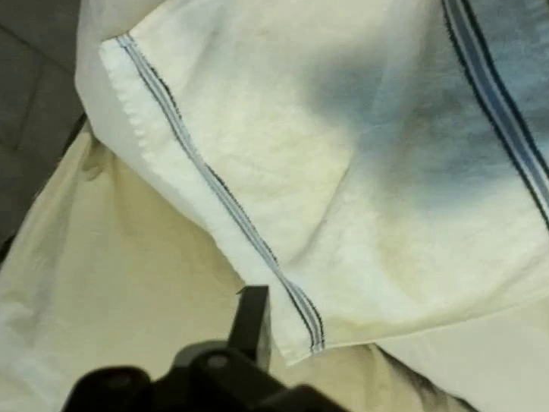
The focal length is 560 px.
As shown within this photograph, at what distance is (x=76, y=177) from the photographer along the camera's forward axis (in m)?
0.540

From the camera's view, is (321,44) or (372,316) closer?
(321,44)

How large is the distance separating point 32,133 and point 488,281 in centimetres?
146.5

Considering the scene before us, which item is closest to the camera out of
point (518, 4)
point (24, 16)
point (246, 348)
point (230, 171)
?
point (246, 348)

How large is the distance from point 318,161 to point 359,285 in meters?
0.113

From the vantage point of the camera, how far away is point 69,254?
53.8cm

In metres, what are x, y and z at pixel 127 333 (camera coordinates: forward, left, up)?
(0.535, 0.139, -0.121)

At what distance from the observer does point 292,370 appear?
0.525m

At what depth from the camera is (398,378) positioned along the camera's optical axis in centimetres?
54.1

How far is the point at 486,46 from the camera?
31.5cm

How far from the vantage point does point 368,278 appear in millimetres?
427

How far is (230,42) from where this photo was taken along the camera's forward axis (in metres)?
0.363

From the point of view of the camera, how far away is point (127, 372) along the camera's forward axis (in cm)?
10.9

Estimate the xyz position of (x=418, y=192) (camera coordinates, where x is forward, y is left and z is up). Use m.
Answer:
(0.370, -0.097, 0.009)

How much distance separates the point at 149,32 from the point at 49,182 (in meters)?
0.235

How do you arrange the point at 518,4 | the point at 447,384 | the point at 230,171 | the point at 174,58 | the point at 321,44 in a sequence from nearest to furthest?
the point at 518,4, the point at 321,44, the point at 174,58, the point at 230,171, the point at 447,384

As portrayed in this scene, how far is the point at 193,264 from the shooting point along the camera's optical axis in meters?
0.524

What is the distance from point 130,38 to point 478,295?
1.001ft

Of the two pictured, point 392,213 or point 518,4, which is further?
point 392,213

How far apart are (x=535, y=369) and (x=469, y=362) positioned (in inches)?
2.09

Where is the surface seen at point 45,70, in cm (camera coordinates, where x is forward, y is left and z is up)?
(148.6, 57.8, 34.2)

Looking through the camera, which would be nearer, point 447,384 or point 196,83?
point 196,83

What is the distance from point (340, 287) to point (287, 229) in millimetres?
66
